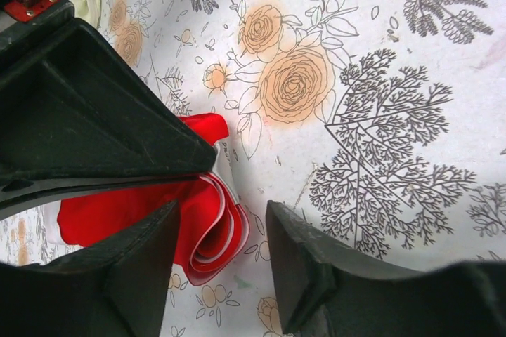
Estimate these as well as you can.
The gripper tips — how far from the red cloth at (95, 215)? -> 115 mm
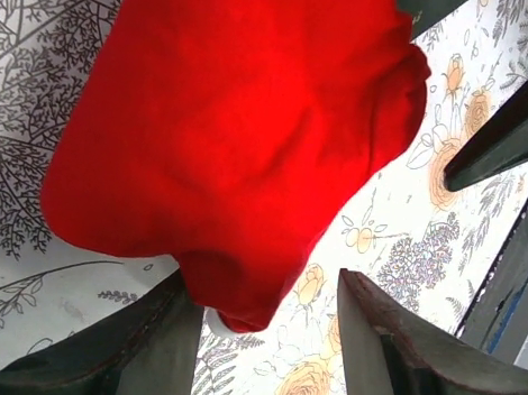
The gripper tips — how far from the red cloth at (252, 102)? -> 59 mm
